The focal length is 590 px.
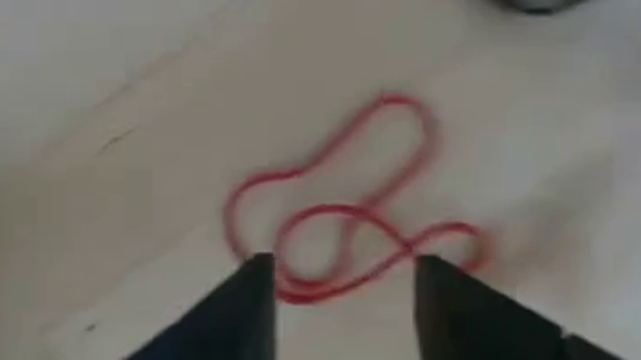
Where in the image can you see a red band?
(344,218)

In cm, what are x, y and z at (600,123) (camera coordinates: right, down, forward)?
(8.0, -1.6, 17.4)

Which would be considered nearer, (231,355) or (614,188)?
(231,355)

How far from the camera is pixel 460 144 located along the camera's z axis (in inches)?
6.87

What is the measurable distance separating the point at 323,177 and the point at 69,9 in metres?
0.087

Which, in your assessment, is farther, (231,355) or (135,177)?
(135,177)

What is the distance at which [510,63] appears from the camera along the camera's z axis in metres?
0.168

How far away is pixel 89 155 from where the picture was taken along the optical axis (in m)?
0.170

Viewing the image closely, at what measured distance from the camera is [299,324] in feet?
0.622

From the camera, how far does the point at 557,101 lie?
17.2 cm

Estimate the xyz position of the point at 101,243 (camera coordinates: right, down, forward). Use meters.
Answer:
(-0.069, 0.020, 0.179)

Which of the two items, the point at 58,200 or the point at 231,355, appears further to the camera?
the point at 58,200

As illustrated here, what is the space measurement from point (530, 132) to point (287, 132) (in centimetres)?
7.1

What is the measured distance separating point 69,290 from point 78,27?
0.083 metres

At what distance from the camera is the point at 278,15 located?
0.161 m

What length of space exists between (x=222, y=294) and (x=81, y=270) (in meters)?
0.115

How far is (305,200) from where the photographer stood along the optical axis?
0.581 feet

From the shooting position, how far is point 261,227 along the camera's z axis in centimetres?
17.9
